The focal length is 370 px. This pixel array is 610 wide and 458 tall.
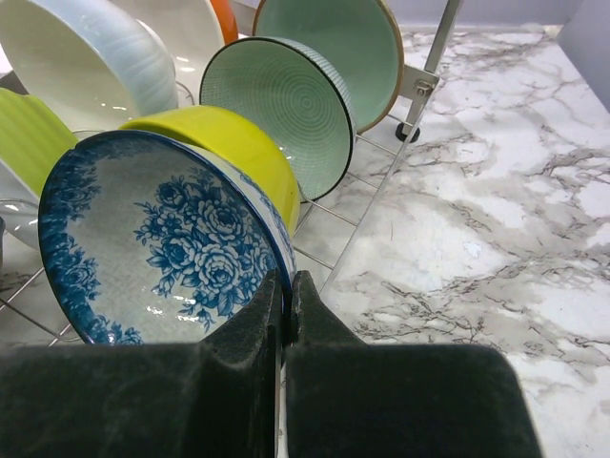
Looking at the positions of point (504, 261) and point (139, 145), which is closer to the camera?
point (139, 145)

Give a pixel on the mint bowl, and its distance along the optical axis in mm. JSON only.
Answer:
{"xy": [276, 110], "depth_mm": 255}

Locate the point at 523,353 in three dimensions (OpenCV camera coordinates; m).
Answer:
(0.155, 0.087, 0.265)

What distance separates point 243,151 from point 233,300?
7.3 centimetres

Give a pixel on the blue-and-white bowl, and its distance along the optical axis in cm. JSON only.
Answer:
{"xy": [172, 243], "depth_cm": 18.9}

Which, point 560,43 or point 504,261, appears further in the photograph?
point 560,43

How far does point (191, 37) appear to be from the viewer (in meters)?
0.282

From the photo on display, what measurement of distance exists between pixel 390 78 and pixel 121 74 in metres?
0.172

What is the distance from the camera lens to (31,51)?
239 millimetres

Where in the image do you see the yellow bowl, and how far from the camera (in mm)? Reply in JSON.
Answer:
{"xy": [229, 143], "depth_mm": 171}

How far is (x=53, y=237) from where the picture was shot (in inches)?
6.40

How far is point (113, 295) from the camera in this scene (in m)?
0.183

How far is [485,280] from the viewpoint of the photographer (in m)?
0.295

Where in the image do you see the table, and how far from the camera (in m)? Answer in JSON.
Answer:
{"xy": [496, 191], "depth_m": 0.344}

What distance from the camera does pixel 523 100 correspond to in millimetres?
416

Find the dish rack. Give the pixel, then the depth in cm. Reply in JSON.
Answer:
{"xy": [438, 52], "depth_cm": 28.7}

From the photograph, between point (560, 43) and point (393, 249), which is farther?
point (560, 43)

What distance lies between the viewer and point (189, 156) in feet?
0.438

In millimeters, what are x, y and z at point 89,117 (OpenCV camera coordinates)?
(-161, -84, 272)

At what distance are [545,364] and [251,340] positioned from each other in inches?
10.43

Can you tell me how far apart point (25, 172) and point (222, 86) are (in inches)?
4.98

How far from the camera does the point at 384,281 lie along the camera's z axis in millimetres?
290
